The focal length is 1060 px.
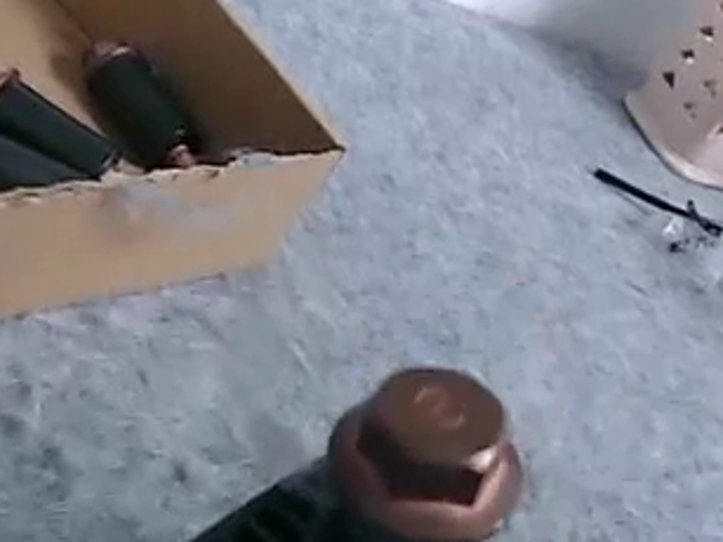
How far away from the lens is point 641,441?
1.226 feet

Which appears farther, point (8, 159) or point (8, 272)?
point (8, 159)

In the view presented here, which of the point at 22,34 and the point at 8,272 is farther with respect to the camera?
the point at 22,34

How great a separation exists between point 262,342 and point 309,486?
0.627 ft

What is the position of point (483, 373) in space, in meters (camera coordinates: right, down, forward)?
(0.041, 0.034, 0.353)

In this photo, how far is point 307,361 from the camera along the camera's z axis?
0.313m

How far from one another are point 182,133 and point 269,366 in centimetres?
8.1

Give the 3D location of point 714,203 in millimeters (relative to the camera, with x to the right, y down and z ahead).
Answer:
(193, -37, 574)

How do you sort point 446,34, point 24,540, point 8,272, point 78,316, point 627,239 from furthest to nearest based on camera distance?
point 446,34 → point 627,239 → point 78,316 → point 8,272 → point 24,540

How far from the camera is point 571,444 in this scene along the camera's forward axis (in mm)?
351

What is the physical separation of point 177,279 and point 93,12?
113 mm

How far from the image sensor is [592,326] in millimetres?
414

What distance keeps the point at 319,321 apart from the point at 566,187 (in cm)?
20.5

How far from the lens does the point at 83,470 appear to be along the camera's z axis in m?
0.246

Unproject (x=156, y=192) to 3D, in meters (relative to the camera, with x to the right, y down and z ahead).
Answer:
(-0.049, -0.019, 0.260)

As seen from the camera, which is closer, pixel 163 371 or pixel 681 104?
pixel 163 371

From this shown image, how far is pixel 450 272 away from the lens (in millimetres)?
389

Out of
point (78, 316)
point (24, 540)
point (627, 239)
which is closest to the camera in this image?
point (24, 540)

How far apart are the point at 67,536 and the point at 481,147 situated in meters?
0.294

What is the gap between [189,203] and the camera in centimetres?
27.5

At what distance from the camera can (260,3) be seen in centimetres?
46.1

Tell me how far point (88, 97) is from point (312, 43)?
0.138m

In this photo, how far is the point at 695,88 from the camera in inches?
22.53
